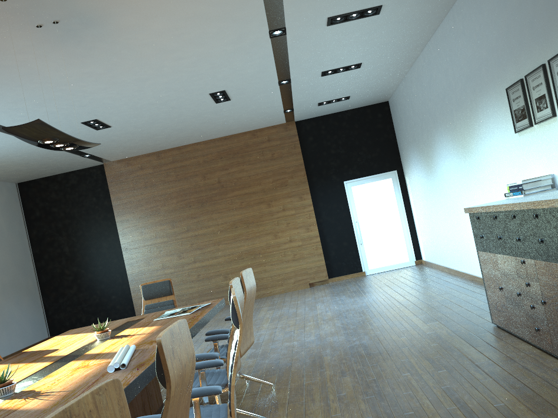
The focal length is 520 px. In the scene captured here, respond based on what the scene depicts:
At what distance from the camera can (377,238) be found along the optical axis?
11.6 m

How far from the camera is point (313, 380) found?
471 centimetres

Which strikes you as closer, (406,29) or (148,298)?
(148,298)

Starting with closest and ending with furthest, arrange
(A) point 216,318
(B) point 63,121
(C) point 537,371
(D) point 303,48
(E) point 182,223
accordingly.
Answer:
(C) point 537,371
(D) point 303,48
(B) point 63,121
(A) point 216,318
(E) point 182,223

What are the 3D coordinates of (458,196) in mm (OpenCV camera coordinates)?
(2758, -188, 7988)

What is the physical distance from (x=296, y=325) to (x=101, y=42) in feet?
14.7

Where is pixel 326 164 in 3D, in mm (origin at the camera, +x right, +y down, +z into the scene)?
(1075, -999, 11720)

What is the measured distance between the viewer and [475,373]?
13.1ft

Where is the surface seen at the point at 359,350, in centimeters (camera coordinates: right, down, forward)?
(84, 148, 539)

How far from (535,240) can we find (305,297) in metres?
6.58

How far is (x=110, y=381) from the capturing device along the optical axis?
135 cm

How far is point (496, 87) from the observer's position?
5.83m

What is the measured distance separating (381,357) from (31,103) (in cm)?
544

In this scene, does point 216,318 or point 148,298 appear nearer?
point 148,298

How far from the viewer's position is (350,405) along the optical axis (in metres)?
3.87

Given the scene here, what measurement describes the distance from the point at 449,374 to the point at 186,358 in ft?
8.84

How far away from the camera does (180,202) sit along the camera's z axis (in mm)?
11763

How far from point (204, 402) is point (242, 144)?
8.85 meters

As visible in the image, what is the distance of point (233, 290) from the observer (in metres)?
3.03

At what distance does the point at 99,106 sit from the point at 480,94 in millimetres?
5207

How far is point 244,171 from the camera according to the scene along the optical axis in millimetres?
11711

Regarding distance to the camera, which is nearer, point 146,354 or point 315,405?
point 146,354

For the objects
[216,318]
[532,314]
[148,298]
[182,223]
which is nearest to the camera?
[532,314]
